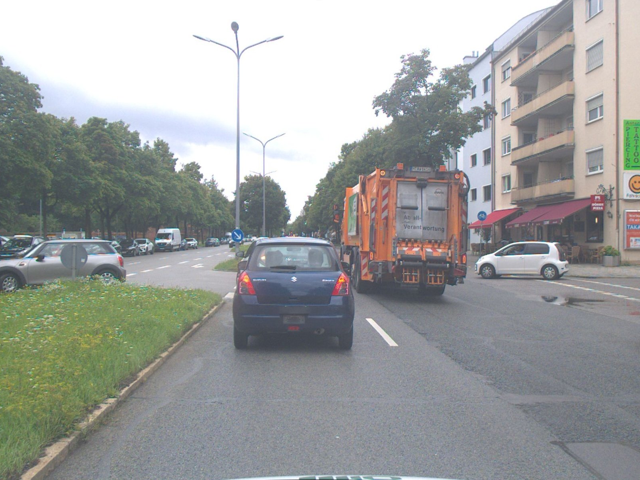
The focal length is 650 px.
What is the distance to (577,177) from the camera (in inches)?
1476

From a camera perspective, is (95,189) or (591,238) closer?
(591,238)

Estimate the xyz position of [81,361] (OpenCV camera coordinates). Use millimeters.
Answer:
(-2334, 1136, 6304)

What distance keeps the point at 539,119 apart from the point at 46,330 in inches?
1562

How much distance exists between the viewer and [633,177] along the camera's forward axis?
106 feet

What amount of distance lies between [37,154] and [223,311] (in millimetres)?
27468

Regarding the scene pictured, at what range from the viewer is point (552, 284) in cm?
2233

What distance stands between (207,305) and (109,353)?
5.63 meters

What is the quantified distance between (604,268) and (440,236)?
18.6 metres

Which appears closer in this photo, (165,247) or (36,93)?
(36,93)

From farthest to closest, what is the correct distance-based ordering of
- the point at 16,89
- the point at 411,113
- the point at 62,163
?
the point at 62,163
the point at 411,113
the point at 16,89

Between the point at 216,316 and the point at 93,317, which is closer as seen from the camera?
the point at 93,317

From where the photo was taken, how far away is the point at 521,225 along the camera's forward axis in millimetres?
39917

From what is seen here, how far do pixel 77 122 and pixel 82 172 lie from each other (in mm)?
3478

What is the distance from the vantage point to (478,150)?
55.8m

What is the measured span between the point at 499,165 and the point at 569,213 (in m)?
17.1

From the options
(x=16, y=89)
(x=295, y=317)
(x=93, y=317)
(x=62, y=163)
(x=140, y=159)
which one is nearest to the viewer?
(x=295, y=317)

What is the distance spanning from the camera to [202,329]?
34.6 ft

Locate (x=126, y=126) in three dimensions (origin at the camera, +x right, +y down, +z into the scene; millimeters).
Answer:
(-18031, -10062, 60036)

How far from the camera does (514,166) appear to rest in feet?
156

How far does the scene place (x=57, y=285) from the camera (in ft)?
47.3

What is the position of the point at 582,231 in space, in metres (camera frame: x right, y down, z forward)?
(14.94, -0.44, 36.89)

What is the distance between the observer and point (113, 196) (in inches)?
2062
